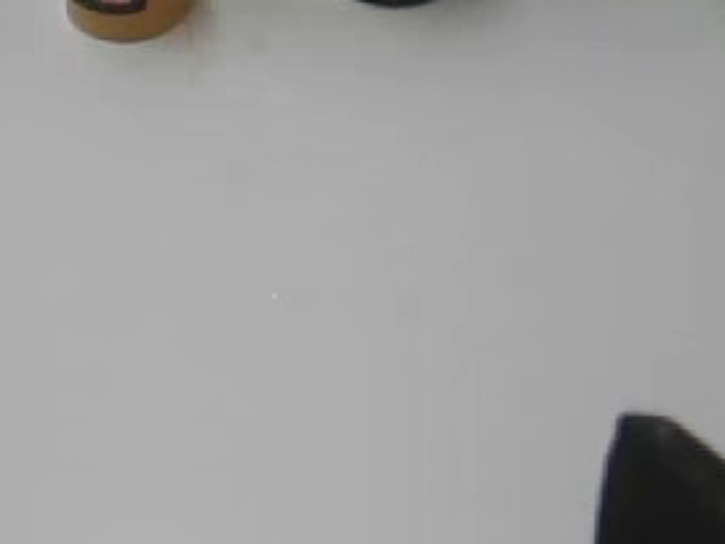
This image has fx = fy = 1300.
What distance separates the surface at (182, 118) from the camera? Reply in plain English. Approximately 0.497 metres.
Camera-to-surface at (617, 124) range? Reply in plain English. It's about 0.509 metres away.
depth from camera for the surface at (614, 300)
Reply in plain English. About 0.454 metres.
